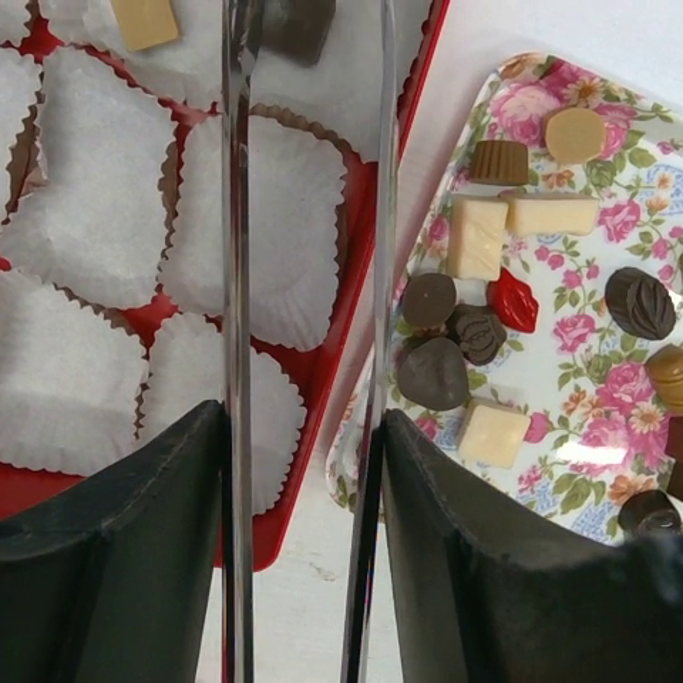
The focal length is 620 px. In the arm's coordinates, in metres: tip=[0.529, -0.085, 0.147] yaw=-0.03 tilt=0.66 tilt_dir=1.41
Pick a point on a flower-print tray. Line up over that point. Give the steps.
Flower-print tray: at (676, 184)
Spot straight below the gripper: (286, 323)
Gap right in the image ≈ 0.174 m
Gap up in the image ≈ 0.060 m
Image right, in the arm's axes = (cos(yaw), sin(yaw)) = (cos(-0.03), sin(-0.03)) = (1.000, -0.030)
Image up, in the arm's axes = (-sin(yaw), cos(yaw)) = (0.030, 1.000)
Move = gap right · image right + gap up · image up = 0.174 · (1.000, -0.030) + 0.060 · (0.030, 1.000) = (0.176, 0.055) m
New position = tip + move = (0.529, -0.085) + (0.176, 0.055) = (0.705, -0.030) m
Distance to move = √(0.176² + 0.055²) = 0.184 m
Already lined up (within 0.02 m)? 0.184 ≥ 0.02, so no
